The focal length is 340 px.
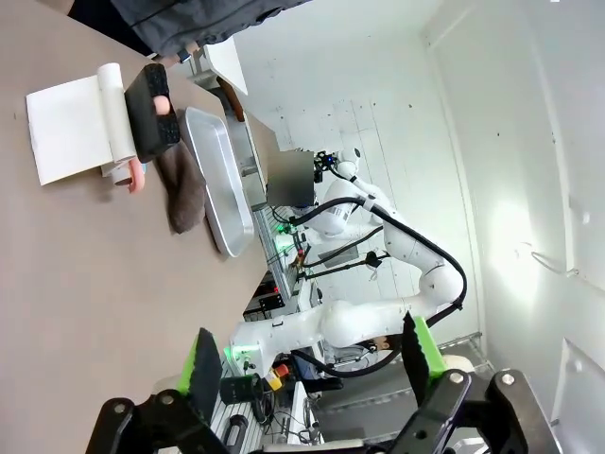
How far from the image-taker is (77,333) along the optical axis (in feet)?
0.929

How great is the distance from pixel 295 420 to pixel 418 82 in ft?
12.045

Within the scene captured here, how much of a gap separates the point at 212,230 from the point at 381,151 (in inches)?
134.13

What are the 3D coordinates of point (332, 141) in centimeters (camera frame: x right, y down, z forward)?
(27.0, -121.3, 388.6)

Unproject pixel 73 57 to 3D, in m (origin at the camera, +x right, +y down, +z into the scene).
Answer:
(-0.313, -0.248, 0.327)

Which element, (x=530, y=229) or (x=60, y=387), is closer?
(x=60, y=387)

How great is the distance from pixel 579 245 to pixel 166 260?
8.230 feet

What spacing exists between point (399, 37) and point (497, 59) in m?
1.576

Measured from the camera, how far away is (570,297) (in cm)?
206.3

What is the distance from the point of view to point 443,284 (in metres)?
0.888

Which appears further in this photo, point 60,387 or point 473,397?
point 60,387

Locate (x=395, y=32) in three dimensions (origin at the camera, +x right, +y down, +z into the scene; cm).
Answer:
(97.2, -238.5, 326.0)

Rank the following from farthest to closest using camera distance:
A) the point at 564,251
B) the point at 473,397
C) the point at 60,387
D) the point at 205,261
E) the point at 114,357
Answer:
the point at 564,251
the point at 205,261
the point at 114,357
the point at 60,387
the point at 473,397

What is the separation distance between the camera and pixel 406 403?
11.381ft

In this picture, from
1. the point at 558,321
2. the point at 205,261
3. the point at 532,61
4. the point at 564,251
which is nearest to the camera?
the point at 205,261

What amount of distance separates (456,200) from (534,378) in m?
2.177

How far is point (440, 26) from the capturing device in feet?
9.284

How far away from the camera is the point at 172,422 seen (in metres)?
0.087

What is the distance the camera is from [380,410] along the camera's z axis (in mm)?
3520

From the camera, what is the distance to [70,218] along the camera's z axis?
310 millimetres

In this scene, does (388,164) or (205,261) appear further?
(388,164)

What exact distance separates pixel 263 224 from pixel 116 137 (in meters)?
1.904

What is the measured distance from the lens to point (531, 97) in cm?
195.3
